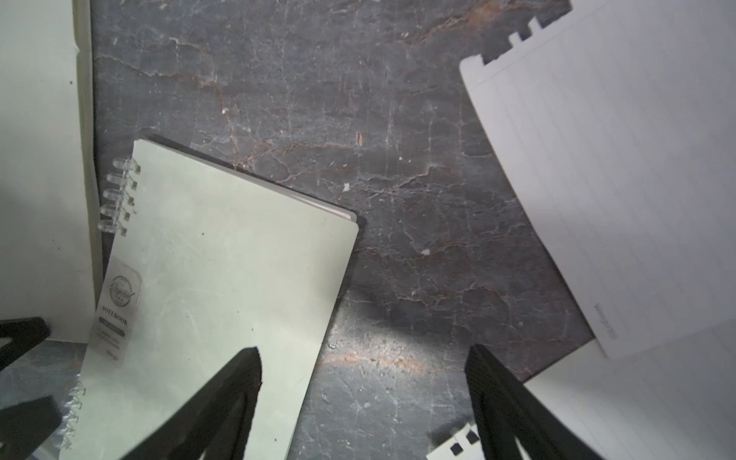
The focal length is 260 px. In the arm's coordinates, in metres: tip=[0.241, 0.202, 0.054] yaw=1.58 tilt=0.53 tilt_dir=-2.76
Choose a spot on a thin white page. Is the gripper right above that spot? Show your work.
Thin white page: pixel (604, 104)
Where the gripper would land: (381, 327)
Error right in the picture ~ 0.101 m
Error up in the picture ~ 0.101 m
Picture right, in the arm's axes = (cos(yaw), sin(yaw)) = (cos(1.58), sin(1.58)) = (-0.009, 1.000)
Picture up, in the arm's axes = (-sin(yaw), cos(yaw)) = (-1.000, -0.009)
Move = error right * picture right + error up * picture up = 0.101 * (-0.009, 1.000) + 0.101 * (-1.000, -0.009) = (-0.102, 0.100) m
Target = tip + move = (0.241, 0.202) + (-0.102, 0.100) = (0.139, 0.302) m
Distance to move = sqrt((-0.102)**2 + 0.100**2) = 0.143 m
Lined up (within 0.02 m)? 0.143 >= 0.02, so no
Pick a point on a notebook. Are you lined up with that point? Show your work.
Notebook: pixel (231, 253)
Where the gripper would land: (381, 327)
Error right in the picture ~ -0.090 m
Error up in the picture ~ 0.036 m
Picture right, in the arm's axes = (cos(yaw), sin(yaw)) = (cos(1.58), sin(1.58)) = (-0.009, 1.000)
Picture up, in the arm's axes = (-sin(yaw), cos(yaw)) = (-1.000, -0.009)
Move = error right * picture right + error up * picture up = -0.090 * (-0.009, 1.000) + 0.036 * (-1.000, -0.009) = (-0.035, -0.090) m
Target = tip + move = (0.241, 0.202) + (-0.035, -0.090) = (0.206, 0.112) m
Distance to move = sqrt((-0.035)**2 + (-0.090)**2) = 0.097 m
Lined up (within 0.02 m)? 0.097 >= 0.02, so no
